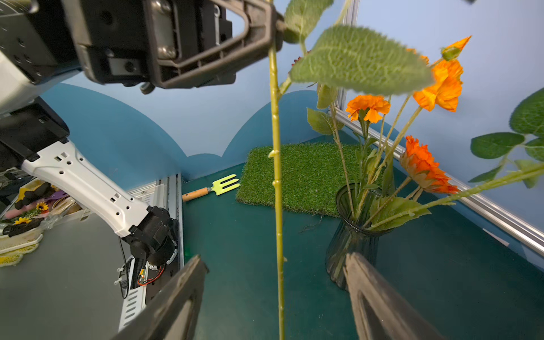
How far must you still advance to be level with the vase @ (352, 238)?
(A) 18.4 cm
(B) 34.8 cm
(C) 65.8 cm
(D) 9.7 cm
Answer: (A)
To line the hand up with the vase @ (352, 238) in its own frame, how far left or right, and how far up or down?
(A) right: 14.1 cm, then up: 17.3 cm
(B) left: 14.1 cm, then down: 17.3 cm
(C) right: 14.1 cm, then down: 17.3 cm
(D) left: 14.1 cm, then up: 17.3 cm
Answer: (C)
